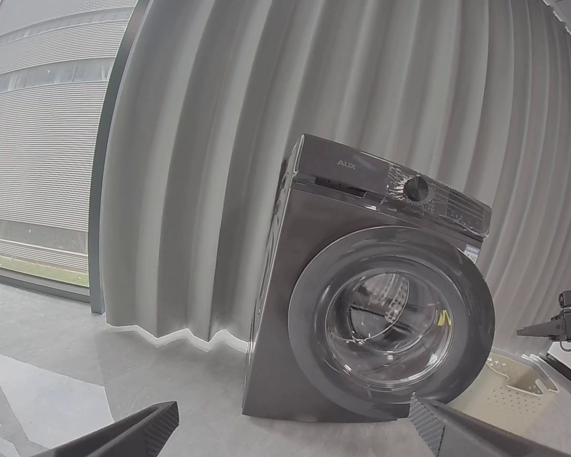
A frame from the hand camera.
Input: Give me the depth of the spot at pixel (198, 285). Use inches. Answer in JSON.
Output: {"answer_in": 38.4}
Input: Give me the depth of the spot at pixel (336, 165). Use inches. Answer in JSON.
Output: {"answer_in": 21.3}
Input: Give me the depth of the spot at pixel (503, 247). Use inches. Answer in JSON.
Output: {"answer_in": 44.3}
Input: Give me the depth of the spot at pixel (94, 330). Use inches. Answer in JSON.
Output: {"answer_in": 34.3}
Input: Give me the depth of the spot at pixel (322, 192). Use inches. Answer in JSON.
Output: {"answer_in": 21.7}
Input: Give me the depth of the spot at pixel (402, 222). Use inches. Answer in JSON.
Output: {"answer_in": 22.5}
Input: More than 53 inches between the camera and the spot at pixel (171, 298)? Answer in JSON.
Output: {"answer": false}
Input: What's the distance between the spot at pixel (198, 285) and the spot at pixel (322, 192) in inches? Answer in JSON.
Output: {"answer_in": 27.2}
